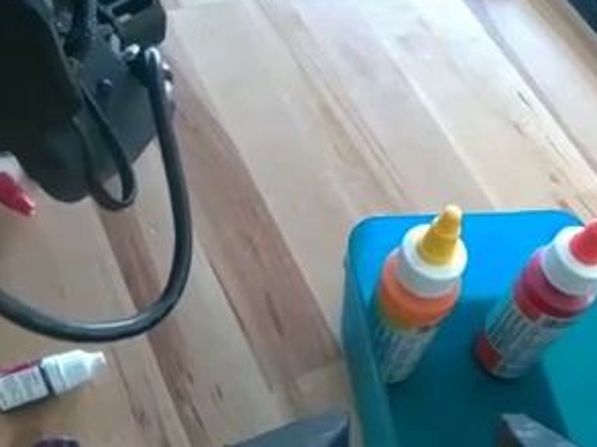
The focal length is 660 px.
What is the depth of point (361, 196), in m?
0.399
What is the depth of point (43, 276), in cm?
33.1
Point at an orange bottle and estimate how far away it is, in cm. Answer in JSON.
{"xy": [418, 292], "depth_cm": 26.9}
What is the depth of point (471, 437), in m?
0.343
